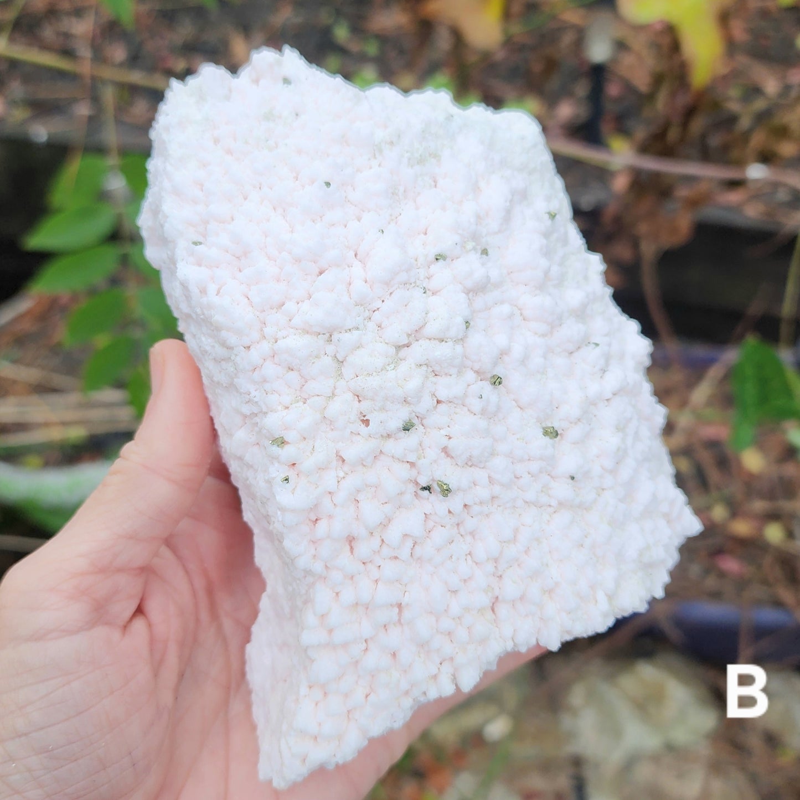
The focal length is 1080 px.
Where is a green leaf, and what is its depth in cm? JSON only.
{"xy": [72, 228], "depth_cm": 49.7}
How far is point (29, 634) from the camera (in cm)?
39.9
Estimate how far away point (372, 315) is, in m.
0.38
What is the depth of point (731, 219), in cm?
70.2
